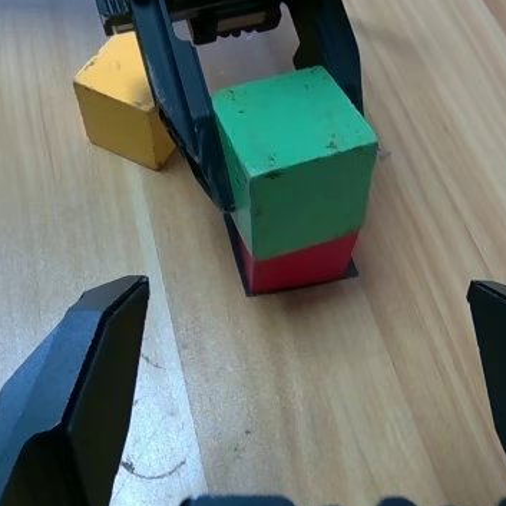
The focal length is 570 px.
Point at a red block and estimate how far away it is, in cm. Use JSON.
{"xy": [321, 263], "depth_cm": 22.1}
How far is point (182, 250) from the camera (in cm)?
24.3
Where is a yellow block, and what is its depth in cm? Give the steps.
Location: (118, 109)
Opposite edges: (99, 52), (138, 163)
Size in pixels = sqrt((138 - 99)^2 + (163 - 52)^2) = 118 px
Physical size ≈ 5.0 cm
Depth = focal length * physical size / size in pixels = 570 * 5.0 / 118 = 24.2 cm
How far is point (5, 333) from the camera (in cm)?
22.0
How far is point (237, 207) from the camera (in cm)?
18.0
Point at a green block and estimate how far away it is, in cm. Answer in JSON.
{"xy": [300, 148], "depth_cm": 16.0}
